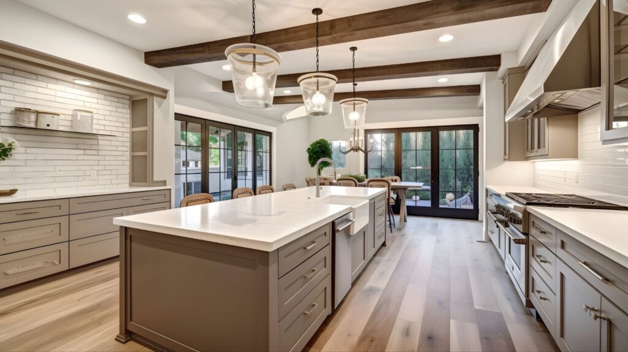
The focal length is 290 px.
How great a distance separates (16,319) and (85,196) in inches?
53.3

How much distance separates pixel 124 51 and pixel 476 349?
467 centimetres

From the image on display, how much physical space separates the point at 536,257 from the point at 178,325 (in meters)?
2.45

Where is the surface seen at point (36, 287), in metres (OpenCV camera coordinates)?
(-2.69, 1.08, 2.81)

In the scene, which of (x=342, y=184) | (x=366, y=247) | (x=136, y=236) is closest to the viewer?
(x=136, y=236)

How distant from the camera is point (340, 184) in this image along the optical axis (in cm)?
583

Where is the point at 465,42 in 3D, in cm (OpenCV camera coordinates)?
(186, -165, 356)

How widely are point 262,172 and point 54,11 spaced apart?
4666 mm

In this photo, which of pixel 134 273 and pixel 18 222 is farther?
pixel 18 222

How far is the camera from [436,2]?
2588 mm

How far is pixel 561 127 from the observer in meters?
2.85

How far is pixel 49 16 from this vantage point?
292cm

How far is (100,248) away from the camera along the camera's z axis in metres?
3.38

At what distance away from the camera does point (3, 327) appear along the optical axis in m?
2.11

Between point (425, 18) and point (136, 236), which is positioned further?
point (425, 18)

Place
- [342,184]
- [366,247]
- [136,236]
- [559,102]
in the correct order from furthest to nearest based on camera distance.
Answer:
[342,184], [366,247], [559,102], [136,236]

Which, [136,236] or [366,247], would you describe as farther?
[366,247]

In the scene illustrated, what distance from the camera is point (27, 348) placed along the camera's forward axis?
6.14 feet

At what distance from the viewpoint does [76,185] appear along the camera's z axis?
356 centimetres

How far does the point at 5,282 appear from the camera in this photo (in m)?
2.66

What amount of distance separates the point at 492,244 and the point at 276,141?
5.10 m

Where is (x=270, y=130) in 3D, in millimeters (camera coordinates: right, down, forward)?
(-1067, -1097, 7051)

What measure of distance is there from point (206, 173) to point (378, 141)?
163 inches
